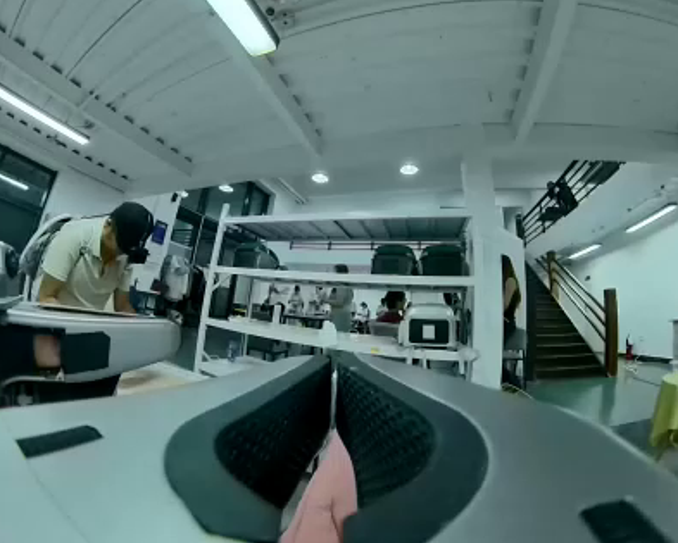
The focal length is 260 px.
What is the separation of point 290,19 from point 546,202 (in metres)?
6.620

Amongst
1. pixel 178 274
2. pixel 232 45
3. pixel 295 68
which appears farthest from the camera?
pixel 178 274

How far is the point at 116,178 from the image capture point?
3707 millimetres

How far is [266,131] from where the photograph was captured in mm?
2424

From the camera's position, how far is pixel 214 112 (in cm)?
213.9

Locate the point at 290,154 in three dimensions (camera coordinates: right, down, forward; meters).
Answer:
(-0.546, -1.305, 2.697)

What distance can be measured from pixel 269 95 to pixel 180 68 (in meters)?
0.846

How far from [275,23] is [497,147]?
6.605 ft

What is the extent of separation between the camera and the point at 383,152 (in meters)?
2.320

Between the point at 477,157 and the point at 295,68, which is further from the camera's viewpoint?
the point at 477,157

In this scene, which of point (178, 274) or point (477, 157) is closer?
point (477, 157)

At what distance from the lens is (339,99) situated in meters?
1.897

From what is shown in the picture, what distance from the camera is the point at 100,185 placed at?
3.593 metres

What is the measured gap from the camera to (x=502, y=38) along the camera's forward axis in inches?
43.34

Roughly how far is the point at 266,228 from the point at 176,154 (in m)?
2.107

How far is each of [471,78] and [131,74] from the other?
2.892m

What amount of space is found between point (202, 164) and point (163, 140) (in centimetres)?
63.8

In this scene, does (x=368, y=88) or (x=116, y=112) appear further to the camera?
(x=116, y=112)

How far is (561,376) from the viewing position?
282.7cm

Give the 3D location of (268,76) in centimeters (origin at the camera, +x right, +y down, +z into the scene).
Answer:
(-52.8, -142.1, 156.3)

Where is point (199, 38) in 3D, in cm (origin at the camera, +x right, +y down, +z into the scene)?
(-101.2, -162.6, 128.3)

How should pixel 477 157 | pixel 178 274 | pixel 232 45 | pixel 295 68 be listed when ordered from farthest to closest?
pixel 178 274
pixel 477 157
pixel 295 68
pixel 232 45

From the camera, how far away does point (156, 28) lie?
1.137m
